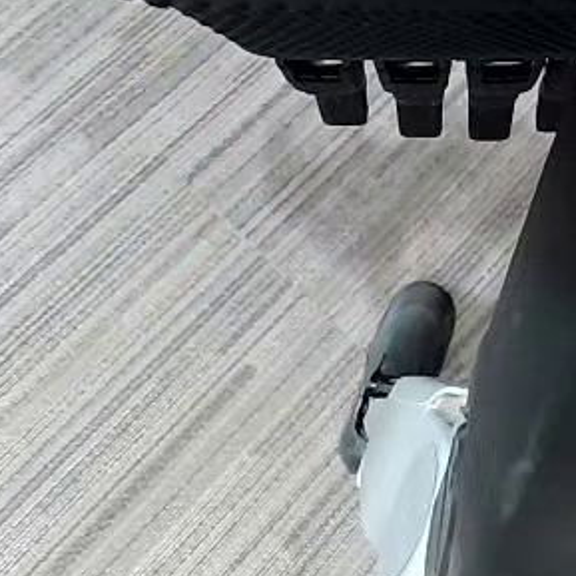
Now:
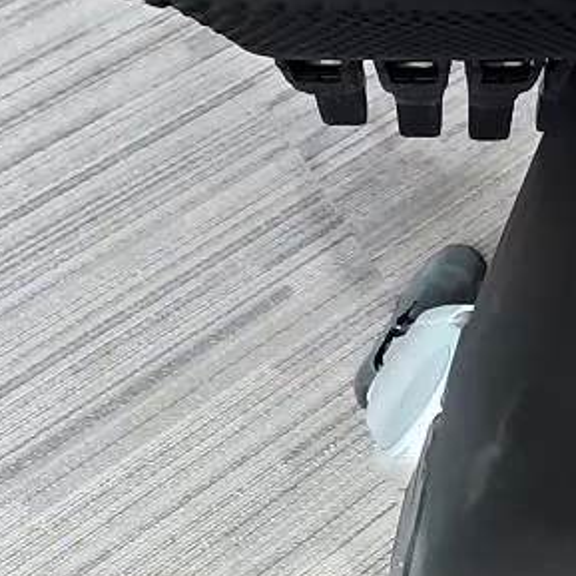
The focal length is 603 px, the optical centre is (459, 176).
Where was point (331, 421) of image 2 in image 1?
[325, 494]
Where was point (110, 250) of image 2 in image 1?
[49, 373]
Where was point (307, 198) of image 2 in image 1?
[249, 269]
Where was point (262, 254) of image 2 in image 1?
[213, 339]
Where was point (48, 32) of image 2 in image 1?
out of view
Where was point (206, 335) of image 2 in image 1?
[173, 438]
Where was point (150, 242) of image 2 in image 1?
[90, 354]
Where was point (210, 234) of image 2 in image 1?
[153, 331]
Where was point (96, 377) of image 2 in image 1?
[66, 510]
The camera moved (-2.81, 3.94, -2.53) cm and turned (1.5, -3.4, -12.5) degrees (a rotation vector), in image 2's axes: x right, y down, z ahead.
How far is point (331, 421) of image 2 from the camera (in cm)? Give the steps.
In image 1: (325, 494)
Lens distortion: small
Without the rotation = (325, 494) rotated by (-1.5, 3.4, 12.5) degrees = (293, 477)
Parallax in y = 477 - 421 = 56 px
Pixels from centre = 477 - 176 = 301 px
Depth = (focal length * move down - pixels from centre * move ahead) / parallax = (603 * 3.94 - 301 * (-2.53)) / 56 = (2375.82 - (-761.53)) / 56 = 3137.35 / 56 = 56.0 cm
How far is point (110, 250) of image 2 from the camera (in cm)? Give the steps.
In image 1: (49, 373)
Lens distortion: small
Without the rotation = (49, 373) rotated by (-1.5, 3.4, 12.5) degrees = (64, 295)
Parallax in x = 64 - 110 = -46 px
Pixels from centre = 64 - 459 = -395 px
Depth = (focal length * move right - pixels from centre * move ahead) / parallax = (603 * (-2.81) - (-395) * (-2.53)) / (-46) = (-1694.43 - 999.35) / (-46) = -2693.78 / (-46) = 58.6 cm
